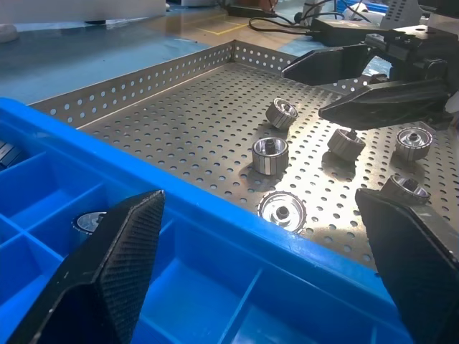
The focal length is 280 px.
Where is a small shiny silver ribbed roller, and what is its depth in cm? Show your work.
Position in the image: (270, 150)
Edge pixels: (270, 137), (270, 174)
Apparent size = 174 - 137 = 37 px
Real size ≈ 3.8 cm
Distance = focal length * real size / apparent size = 280 * 3.8 / 37 = 28.8 cm
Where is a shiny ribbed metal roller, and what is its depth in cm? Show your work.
Position in the image: (345, 143)
Edge pixels: (333, 135), (360, 153)
Apparent size = sqrt((360 - 333)^2 + (153 - 135)^2) = 32 px
Real size ≈ 3.6 cm
Distance = focal length * real size / apparent size = 280 * 3.6 / 32 = 31.5 cm
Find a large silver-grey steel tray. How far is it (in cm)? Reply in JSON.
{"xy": [187, 114], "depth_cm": 37.0}
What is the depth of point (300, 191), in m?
0.27
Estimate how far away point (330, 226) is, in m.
0.24
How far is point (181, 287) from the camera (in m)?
0.18
